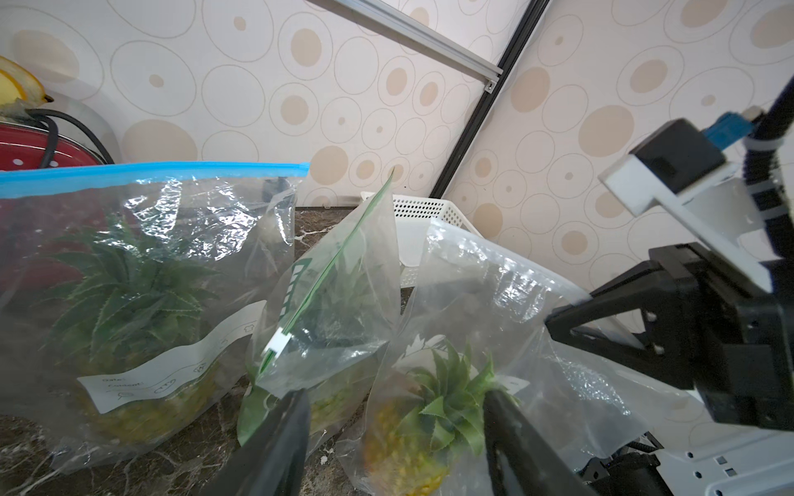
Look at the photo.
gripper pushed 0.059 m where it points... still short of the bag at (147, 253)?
Yes.

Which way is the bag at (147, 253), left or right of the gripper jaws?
My answer: left.

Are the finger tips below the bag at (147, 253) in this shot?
Yes.

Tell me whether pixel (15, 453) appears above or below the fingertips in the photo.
In the photo, pixel (15, 453) is below the fingertips.

